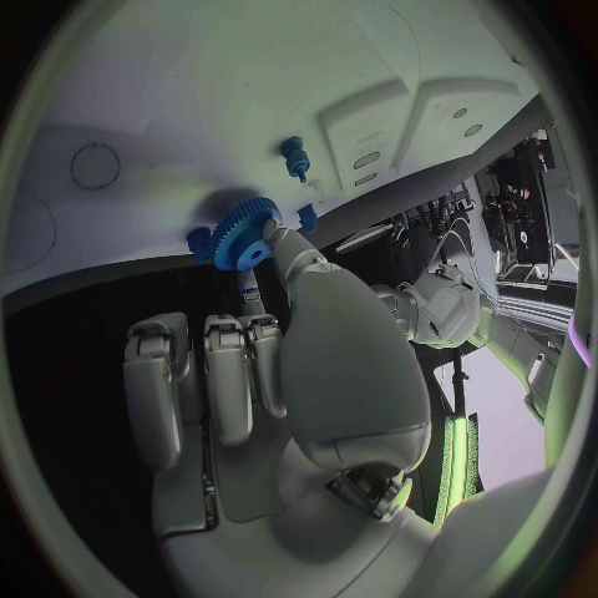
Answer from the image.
(1) I'd like the distance from the camera to the blue peg at 293,156. (Unit: inches)
Solution: The depth is 3.3 in.
(2) Measure the straight-line distance from the blue peg at 293,156 to the point at 284,181. (Unit: inches)
Solution: approx 1.5 in
(3) the point at 270,153 further than 8 in from cam
Write 1 for yes and 0 for no.
Solution: 0
(4) How much distance lies between the point at 180,221 and the point at 269,173, point to point in inches?
Solution: Best guess: 2.8 in.
(5) At what distance from the camera does the point at 322,193 appear in inches?
Solution: The depth is 5.6 in.
(6) Range to the point at 163,214 in inches?
Solution: Its depth is about 3.3 in.
(7) In this picture, how far from the camera is the point at 180,221 in inches?
Solution: Maybe 4.0 in.
